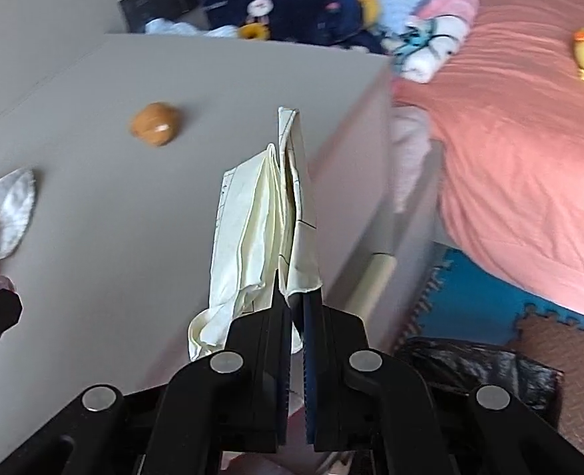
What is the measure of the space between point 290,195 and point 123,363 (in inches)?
6.28

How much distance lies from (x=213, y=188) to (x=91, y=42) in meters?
0.476

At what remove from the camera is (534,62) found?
75.4cm

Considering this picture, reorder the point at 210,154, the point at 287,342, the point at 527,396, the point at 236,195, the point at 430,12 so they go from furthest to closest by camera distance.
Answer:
the point at 430,12
the point at 527,396
the point at 210,154
the point at 236,195
the point at 287,342

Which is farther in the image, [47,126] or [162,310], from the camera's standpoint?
[47,126]

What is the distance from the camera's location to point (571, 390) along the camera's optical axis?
0.747 meters

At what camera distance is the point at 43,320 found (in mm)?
242

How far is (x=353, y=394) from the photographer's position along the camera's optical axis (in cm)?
7.9

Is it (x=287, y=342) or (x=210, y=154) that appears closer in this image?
(x=287, y=342)

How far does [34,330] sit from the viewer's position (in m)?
0.238

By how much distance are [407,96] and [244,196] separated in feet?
2.281

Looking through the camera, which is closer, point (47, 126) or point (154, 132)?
point (154, 132)

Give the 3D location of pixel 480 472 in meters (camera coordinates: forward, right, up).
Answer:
(0.059, 0.033, -0.043)

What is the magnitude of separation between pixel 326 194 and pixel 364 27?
447mm

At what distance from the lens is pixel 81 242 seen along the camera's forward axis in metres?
0.280

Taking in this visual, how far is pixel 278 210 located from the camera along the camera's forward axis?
0.419ft

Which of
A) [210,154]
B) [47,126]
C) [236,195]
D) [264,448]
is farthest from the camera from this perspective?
[47,126]

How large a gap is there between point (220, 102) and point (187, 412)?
1.092ft

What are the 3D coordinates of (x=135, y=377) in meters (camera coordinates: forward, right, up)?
(0.210, -0.087, -0.081)

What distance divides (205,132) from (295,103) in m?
0.080

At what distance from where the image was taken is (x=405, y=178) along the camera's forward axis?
65.2cm

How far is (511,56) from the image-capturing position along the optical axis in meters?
0.782

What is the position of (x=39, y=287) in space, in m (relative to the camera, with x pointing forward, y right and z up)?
(0.261, -0.185, -0.043)
